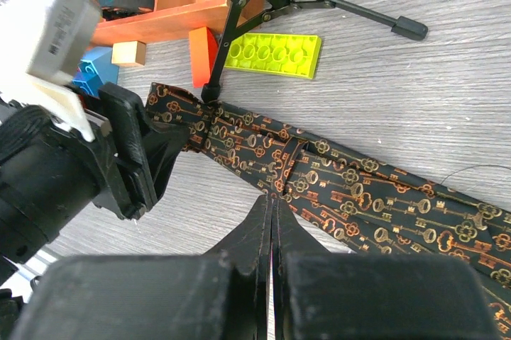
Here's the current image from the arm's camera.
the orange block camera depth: 11.5 inches
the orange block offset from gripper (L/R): Left: 2.8 inches
